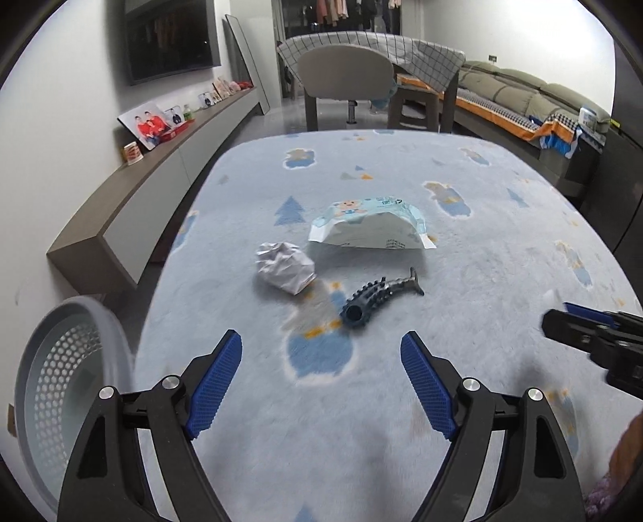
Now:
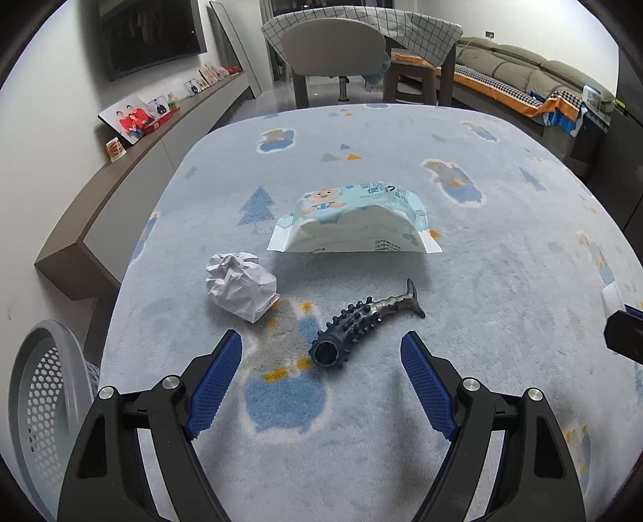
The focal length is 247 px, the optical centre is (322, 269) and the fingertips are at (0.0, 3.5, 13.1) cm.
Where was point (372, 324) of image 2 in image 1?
[385, 296]
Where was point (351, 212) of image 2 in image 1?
[371, 216]
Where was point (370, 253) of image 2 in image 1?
[382, 250]
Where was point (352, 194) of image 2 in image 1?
[370, 204]
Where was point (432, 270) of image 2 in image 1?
[429, 263]
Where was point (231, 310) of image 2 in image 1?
[278, 284]
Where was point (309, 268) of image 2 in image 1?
[337, 258]
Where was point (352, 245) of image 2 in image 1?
[370, 242]
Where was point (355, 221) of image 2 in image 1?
[374, 223]
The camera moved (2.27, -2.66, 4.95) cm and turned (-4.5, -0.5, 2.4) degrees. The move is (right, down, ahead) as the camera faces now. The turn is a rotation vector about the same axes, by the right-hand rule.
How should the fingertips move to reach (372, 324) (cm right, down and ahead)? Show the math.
Same point in image 1: (385, 296)
Lens distortion: small
Without the rotation = (385, 296) rotated by (4.5, 0.5, -2.4) degrees = (388, 274)
Disparity in y = 274 - 324 = -50 px
Pixels from centre = 274 - 269 = 5 px
Depth = (focal length * move down - pixels from centre * move ahead) / disparity = (247 * (-2.66) - 5 * 4.95) / (-50) = (-657.02 - 24.75) / (-50) = -681.77 / (-50) = 13.6 cm
Right of the camera ≈ 2.8 cm
Down from the camera ≈ 3.2 cm
From the fingertips = (right, down, depth) - fingertips = (2.8, 3.2, 13.6) - (0.0, 3.5, 13.1) = (2.8, -0.3, 0.5) cm
Would closing now pinch that exact spot? maybe
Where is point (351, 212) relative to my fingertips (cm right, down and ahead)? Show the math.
Same point in image 1: (371, 216)
Lens distortion: small
Without the rotation = (371, 216) rotated by (4.5, 0.5, -2.4) degrees = (372, 193)
Disparity in x = 372 - 351 = 21 px
Pixels from centre = 372 - 322 = 50 px
Depth = (focal length * move right - pixels from centre * move ahead) / disparity = (247 * 2.27 - 50 * 4.95) / 21 = (560.69 - 247.5) / 21 = 313.19 / 21 = 14.9 cm
Right of the camera = (x - centre x) * depth / focal length = (351 - 322) * 14.9 / 247 = 1.7 cm
Down from the camera = (y - centre y) * depth / focal length = (212 - 269) * 14.9 / 247 = -3.4 cm
From the fingertips = (right, down, depth) - fingertips = (1.7, -3.4, 14.9) - (0.0, 3.5, 13.1) = (1.7, -6.9, 1.8) cm
Would closing now pinch that exact spot? no
